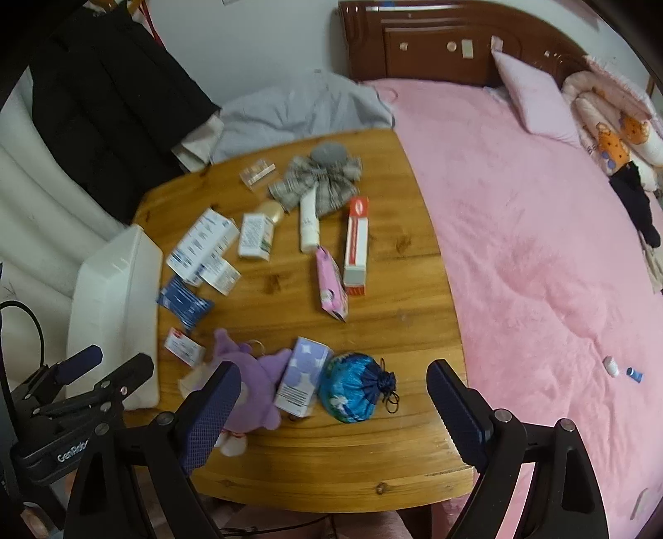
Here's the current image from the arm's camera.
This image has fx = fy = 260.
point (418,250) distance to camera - 12.7 in
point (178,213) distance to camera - 17.9 in
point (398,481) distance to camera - 8.8 in
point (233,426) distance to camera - 9.5 in
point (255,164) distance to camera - 16.5 in
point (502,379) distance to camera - 13.5 in
